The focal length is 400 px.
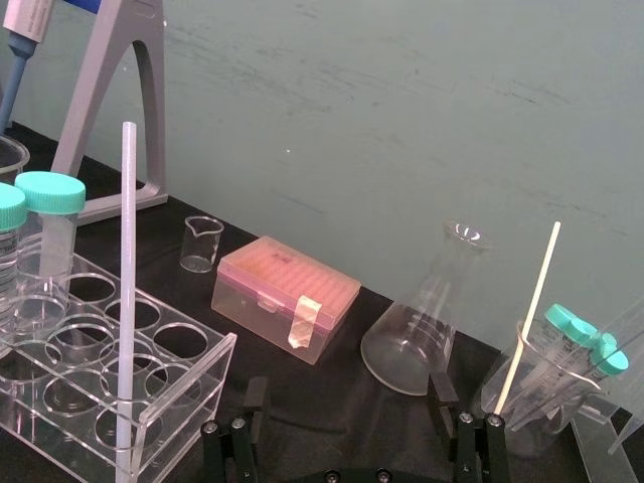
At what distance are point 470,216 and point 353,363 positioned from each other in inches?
16.98

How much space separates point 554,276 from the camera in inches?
26.76

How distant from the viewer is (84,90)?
1.200 feet

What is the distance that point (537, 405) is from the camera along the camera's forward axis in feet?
1.043

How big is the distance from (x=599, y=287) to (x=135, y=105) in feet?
3.156

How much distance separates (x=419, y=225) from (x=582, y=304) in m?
0.309

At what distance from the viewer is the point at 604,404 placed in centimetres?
42.6

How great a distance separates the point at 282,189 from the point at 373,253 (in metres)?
0.222

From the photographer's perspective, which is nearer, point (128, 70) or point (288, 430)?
point (288, 430)

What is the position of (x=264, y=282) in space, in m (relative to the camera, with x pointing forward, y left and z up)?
(0.344, 0.054, -0.030)

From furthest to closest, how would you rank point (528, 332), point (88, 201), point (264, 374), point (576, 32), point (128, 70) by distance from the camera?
point (128, 70) > point (576, 32) > point (88, 201) > point (528, 332) > point (264, 374)

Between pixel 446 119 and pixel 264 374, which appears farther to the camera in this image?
pixel 446 119

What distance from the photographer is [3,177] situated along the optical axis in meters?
0.228

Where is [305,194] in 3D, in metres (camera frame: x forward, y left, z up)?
(0.783, 0.041, 0.105)

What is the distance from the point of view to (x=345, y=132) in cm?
71.9

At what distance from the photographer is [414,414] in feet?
1.091

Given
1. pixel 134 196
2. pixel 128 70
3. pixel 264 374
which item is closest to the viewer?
pixel 134 196

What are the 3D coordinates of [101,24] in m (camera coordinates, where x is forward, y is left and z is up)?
(0.355, 0.204, 0.202)

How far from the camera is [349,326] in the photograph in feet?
1.361

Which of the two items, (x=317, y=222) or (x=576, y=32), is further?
(x=317, y=222)

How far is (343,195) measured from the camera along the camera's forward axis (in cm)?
75.8

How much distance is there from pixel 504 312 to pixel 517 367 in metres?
0.434

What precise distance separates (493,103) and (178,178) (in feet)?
2.110
